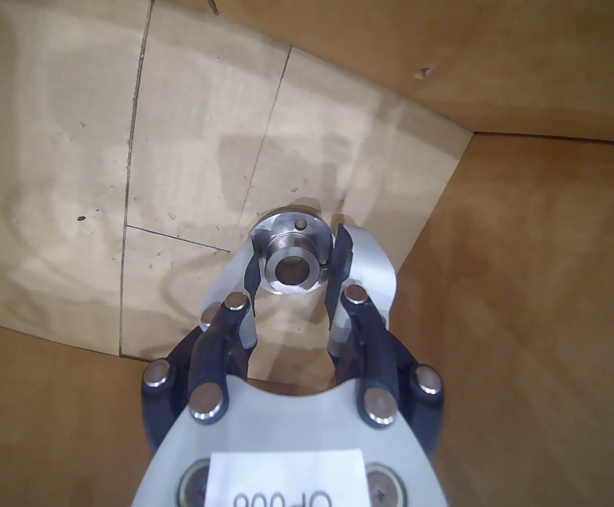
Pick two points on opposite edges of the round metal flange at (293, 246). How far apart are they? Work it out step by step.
Actual size ≈ 4.7 cm
Endpoints: (286, 208), (302, 293)
Size in pixels = √((302 − 286)² + (293 − 208)²) = 86 px
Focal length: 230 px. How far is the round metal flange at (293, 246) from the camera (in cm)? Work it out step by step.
Distance = focal length × actual size / size in pixels = 230 × 4.7 / 86 = 12.6 cm
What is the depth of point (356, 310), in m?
0.08
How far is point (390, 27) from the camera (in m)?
0.06
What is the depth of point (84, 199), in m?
0.12
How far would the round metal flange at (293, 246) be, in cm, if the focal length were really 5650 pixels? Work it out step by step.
Distance = focal length × actual size / size in pixels = 5650 × 4.7 / 86 = 308.8 cm
